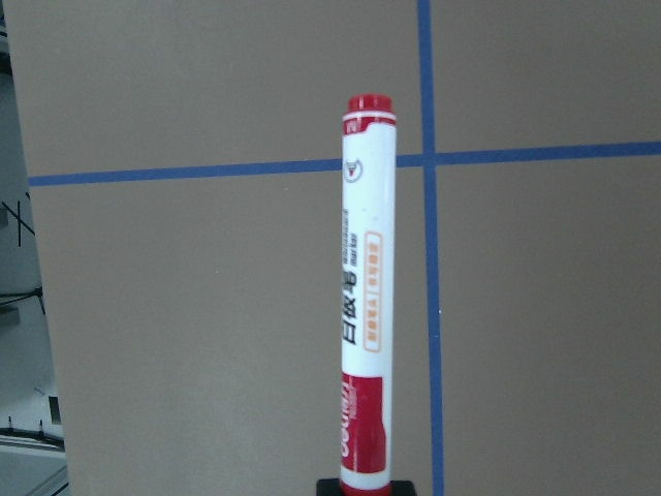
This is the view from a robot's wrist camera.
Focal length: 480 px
depth to pixel (210, 14):
0.410 m.
straight-line distance pixel (463, 383) to pixel (234, 370):
0.210 m.
measured depth of pixel (463, 383):
0.410 m.
pixel (261, 411) depth value:
0.458 m.
distance camera to pixel (234, 370):
0.457 m.
